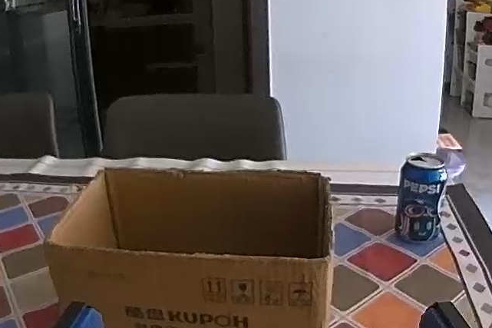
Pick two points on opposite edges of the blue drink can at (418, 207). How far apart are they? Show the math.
Actual size ≈ 11.9 cm
Edge pixels: (414, 242), (426, 152)
Apparent size = √((426 − 414)² + (242 − 152)²) = 91 px
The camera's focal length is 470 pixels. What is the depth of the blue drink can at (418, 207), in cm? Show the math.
Depth = focal length × actual size ÷ apparent size = 470 × 11.9 ÷ 91 = 61.5 cm
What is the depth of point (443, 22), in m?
1.433
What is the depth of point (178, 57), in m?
2.053
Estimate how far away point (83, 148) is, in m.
1.898
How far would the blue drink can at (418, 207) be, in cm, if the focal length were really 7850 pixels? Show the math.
Depth = focal length × actual size ÷ apparent size = 7850 × 11.9 ÷ 91 = 1026.5 cm
